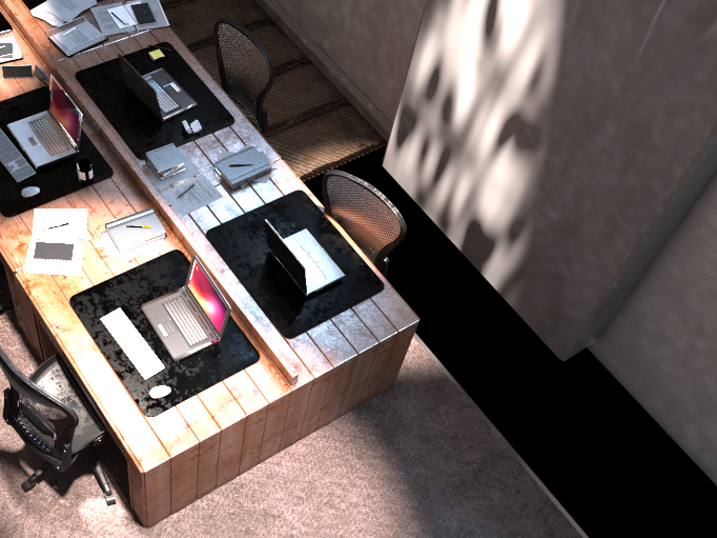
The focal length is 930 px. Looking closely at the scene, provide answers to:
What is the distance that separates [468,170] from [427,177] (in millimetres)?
446

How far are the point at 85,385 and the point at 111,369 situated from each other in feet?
0.51

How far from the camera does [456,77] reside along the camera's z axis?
18.5 ft

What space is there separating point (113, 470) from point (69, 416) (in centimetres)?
98

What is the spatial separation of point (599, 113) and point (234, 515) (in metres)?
2.87

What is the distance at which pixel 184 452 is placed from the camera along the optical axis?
4475 mm

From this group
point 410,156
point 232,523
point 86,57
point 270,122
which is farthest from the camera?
point 270,122

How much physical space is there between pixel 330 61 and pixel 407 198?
135cm

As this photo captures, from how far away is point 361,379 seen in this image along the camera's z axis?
17.3 feet

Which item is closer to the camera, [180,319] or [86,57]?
[180,319]

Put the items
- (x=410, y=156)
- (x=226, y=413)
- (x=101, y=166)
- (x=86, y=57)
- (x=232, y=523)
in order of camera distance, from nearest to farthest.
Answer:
1. (x=226, y=413)
2. (x=232, y=523)
3. (x=101, y=166)
4. (x=86, y=57)
5. (x=410, y=156)

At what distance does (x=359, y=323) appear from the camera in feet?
16.7

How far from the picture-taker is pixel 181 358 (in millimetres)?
4739

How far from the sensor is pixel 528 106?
17.2ft

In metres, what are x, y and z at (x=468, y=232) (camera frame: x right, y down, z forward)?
(0.72, -0.24, 6.16)

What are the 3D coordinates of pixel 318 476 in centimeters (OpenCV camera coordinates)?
(-23, 119, 529)

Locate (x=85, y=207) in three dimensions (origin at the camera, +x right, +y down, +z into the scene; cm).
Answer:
(-155, -35, 524)

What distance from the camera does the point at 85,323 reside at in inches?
188

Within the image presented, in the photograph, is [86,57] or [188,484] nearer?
[188,484]

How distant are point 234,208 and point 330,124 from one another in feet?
6.02

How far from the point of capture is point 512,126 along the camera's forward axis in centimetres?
541

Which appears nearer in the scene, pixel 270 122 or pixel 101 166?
pixel 101 166

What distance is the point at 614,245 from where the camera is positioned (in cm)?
514
